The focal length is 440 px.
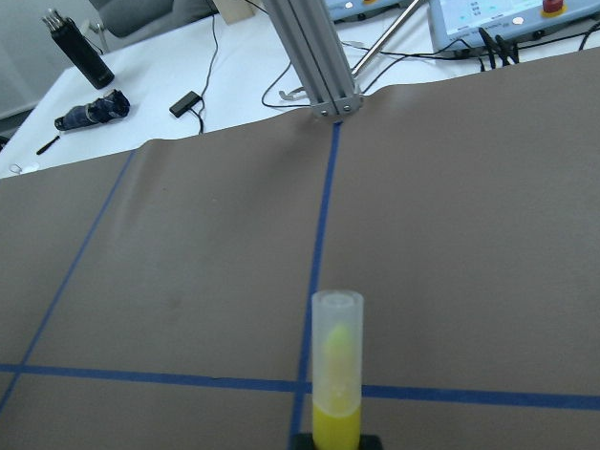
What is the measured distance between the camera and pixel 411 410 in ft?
1.184

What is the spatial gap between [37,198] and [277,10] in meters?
0.586

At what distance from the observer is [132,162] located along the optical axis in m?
0.774

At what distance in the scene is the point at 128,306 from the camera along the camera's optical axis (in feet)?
2.022

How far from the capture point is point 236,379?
1.490 ft

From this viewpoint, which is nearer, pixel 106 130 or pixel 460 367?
pixel 460 367

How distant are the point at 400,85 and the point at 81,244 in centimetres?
56.4

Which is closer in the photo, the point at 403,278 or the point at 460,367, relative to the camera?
the point at 460,367

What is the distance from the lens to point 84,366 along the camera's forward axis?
0.572 m

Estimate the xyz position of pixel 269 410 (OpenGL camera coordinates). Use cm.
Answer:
(-2.8, -17.4, -41.5)

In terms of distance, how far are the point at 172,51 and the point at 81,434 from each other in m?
1.095

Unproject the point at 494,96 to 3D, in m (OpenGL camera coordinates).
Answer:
(0.255, 0.168, -0.577)

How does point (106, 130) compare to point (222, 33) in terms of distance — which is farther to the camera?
point (222, 33)

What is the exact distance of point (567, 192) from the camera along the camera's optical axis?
435 mm

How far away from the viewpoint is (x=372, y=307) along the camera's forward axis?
44.3 cm

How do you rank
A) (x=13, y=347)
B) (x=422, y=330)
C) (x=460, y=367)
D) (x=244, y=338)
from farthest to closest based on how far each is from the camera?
(x=13, y=347) > (x=244, y=338) > (x=422, y=330) > (x=460, y=367)

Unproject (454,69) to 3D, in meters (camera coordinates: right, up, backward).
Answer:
(0.245, 0.247, -0.699)

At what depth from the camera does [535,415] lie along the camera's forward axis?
0.322 meters

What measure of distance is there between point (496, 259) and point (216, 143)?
1.539 feet

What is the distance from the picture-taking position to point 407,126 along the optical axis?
61.5cm

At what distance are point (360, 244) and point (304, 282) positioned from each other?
7.8cm

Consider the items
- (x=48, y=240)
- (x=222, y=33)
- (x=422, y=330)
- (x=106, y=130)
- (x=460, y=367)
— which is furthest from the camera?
(x=222, y=33)

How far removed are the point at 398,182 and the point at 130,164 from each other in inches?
18.95
